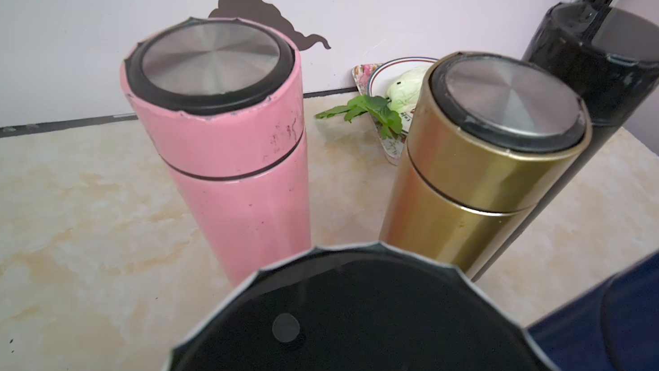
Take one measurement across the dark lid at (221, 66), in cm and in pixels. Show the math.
Actual size: about 5.7 cm
Edge pixels: (126, 64), (292, 69)
Size in the image = sqrt((292 - 126)^2 + (69 - 64)^2) = 166 px
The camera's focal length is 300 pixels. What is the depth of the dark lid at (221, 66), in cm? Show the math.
Distance from the camera = focal length * actual size / size in the image = 300 * 5.7 / 166 = 10.3 cm
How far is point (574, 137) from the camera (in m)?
0.102
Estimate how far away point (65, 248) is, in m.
0.293
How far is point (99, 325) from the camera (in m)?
0.257
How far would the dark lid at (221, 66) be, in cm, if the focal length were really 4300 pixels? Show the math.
Distance from the camera = focal length * actual size / size in the image = 4300 * 5.7 / 166 = 147.7 cm
